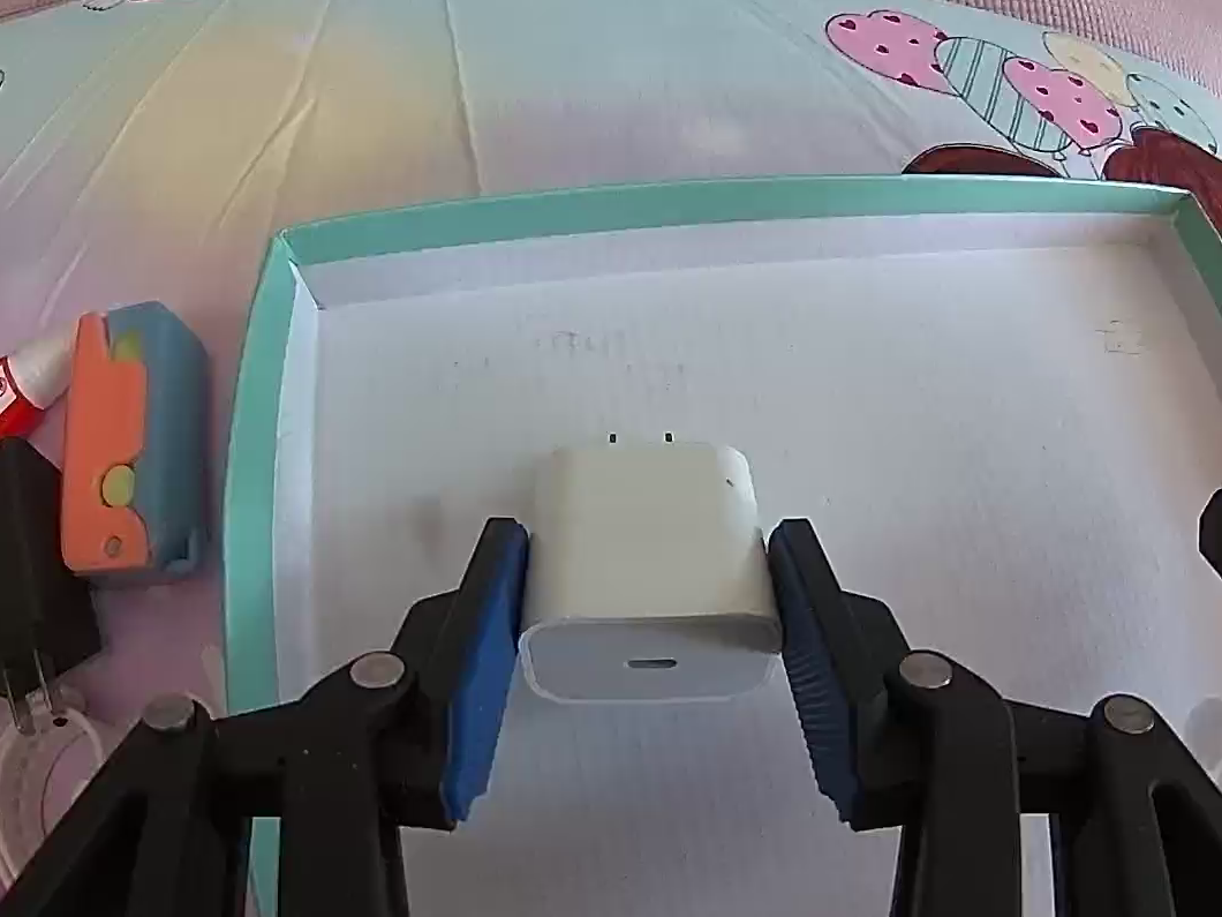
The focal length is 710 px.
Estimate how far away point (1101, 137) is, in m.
0.241
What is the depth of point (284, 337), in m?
0.145
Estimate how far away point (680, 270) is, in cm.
18.2
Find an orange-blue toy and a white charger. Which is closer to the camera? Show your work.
Orange-blue toy: at (130, 443), depth ≈ 13.1 cm
White charger: at (648, 568), depth ≈ 10.2 cm
Comparison: 10.2 < 13.1
Closer to the camera: white charger
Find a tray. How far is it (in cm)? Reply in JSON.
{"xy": [244, 488], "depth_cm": 12.0}
